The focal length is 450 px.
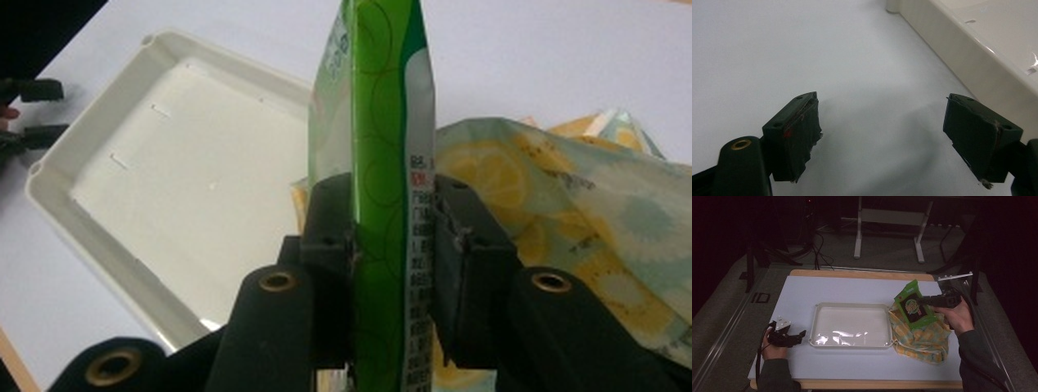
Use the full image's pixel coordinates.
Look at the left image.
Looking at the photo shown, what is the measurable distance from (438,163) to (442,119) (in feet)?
0.498

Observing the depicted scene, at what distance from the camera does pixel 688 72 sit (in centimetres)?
29.2

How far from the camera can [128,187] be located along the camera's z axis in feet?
1.349

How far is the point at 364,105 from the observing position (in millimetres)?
85

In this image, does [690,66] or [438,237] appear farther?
[690,66]

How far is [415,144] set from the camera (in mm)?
87

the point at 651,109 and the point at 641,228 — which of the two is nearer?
the point at 641,228

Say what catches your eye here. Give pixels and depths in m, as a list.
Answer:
- flat green foil snack packet (376, 152): 0.086 m

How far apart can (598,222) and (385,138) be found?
0.414 feet

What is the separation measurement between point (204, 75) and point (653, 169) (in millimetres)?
398

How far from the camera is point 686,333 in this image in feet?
0.686

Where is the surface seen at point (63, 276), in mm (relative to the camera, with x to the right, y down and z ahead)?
(-252, 71, 394)

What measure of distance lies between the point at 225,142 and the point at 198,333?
6.48 inches

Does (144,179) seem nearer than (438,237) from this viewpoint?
No

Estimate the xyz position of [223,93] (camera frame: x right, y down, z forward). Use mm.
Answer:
(-118, -98, 426)

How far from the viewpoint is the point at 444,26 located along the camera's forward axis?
376 millimetres

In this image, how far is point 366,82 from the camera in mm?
84

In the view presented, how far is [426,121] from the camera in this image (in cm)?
8.8
